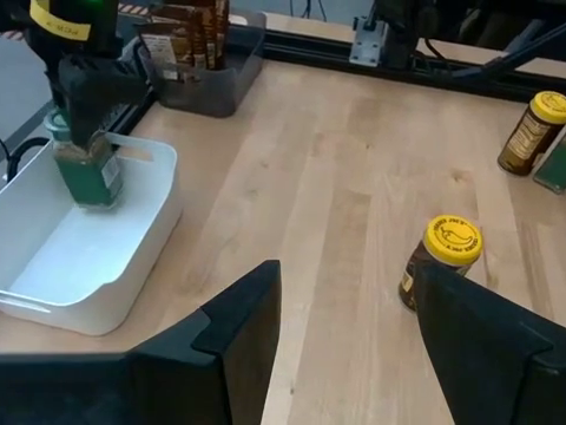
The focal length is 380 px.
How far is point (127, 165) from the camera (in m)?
0.439
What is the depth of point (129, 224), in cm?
43.5
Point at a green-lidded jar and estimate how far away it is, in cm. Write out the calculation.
Pixel: (89, 164)
Edges: (59, 168), (111, 147)
Apparent size = √((111 - 59)² + (168 - 147)²) = 56 px
True size ≈ 5.4 cm
Depth = focal length × true size / apparent size = 380 × 5.4 / 56 = 36.6 cm
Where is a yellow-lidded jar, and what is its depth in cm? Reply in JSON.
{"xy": [451, 247], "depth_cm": 32.0}
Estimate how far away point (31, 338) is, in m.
0.350
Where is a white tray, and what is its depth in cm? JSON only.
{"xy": [52, 259], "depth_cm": 40.0}
